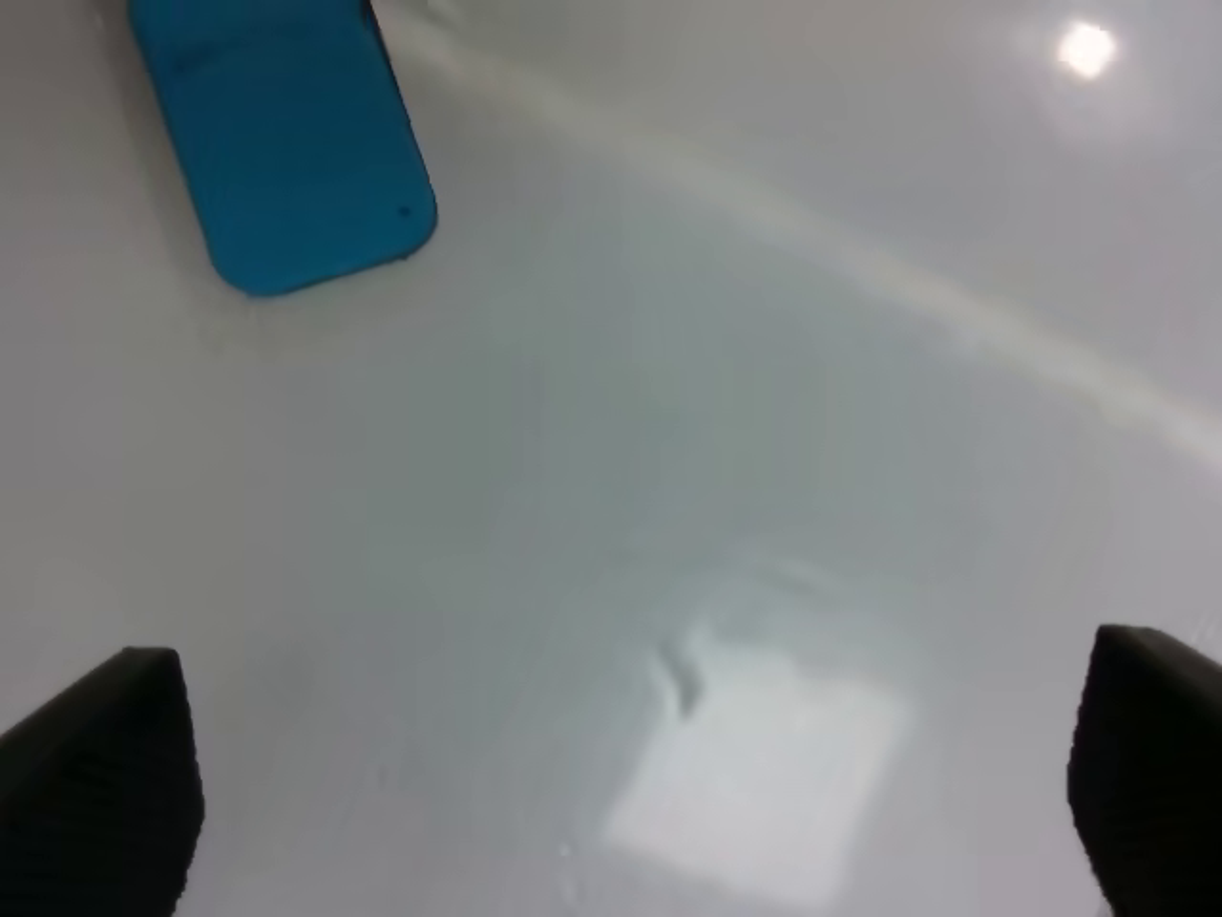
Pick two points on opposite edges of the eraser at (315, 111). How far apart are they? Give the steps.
Actual size: about 5.3 cm
Edges: (178, 158), (396, 85)
Size in the image = sqrt((396 - 178)^2 + (158 - 85)^2) = 230 px
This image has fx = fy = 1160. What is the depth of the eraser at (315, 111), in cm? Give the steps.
Depth = focal length * actual size / size in the image = 1160 * 5.3 / 230 = 26.7 cm
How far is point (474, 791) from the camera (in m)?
0.313
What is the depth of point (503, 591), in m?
0.310
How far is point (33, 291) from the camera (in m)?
0.291
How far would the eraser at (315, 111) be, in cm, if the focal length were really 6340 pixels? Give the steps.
Depth = focal length * actual size / size in the image = 6340 * 5.3 / 230 = 146.1 cm
